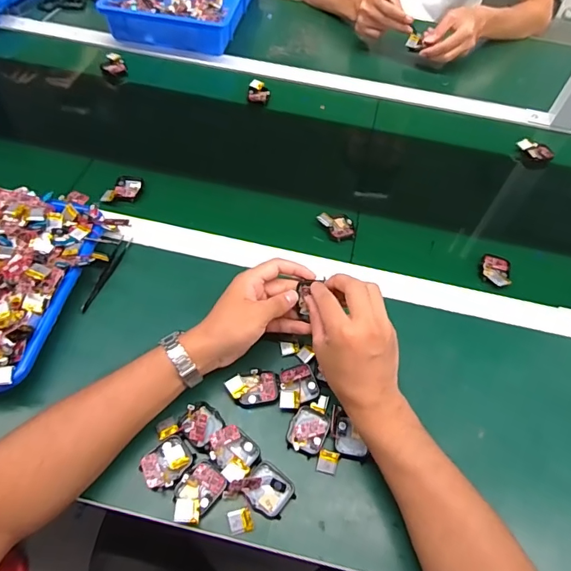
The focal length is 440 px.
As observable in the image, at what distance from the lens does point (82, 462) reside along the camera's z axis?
14.92 inches

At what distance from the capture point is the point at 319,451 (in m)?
0.436

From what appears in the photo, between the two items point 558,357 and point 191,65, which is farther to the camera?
point 191,65

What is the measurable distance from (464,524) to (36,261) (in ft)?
1.619

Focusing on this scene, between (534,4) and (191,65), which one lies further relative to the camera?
(534,4)

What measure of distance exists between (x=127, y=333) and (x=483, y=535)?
424 millimetres

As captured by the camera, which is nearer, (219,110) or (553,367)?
(553,367)

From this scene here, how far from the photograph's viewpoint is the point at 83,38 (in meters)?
0.850

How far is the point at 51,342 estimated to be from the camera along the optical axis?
0.481m

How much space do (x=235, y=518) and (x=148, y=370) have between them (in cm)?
15.7

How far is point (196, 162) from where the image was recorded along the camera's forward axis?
4.213ft

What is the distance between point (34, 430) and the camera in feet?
1.218

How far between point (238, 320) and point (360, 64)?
73.9 cm

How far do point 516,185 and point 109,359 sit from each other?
0.832 meters

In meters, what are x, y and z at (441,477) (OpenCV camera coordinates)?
(0.133, 0.164, 0.373)

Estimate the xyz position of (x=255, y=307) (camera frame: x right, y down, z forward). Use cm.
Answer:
(-2.9, 2.1, 42.2)

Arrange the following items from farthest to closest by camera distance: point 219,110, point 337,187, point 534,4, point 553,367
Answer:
1. point 337,187
2. point 219,110
3. point 534,4
4. point 553,367

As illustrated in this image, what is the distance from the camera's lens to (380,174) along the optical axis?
123.6 centimetres

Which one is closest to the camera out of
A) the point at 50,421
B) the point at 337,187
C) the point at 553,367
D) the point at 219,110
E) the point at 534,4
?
the point at 50,421

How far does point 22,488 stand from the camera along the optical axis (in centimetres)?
34.8

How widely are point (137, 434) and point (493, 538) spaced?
322 mm

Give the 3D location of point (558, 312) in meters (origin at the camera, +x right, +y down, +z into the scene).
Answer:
(0.341, 0.034, 0.546)

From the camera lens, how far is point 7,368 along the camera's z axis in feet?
1.414
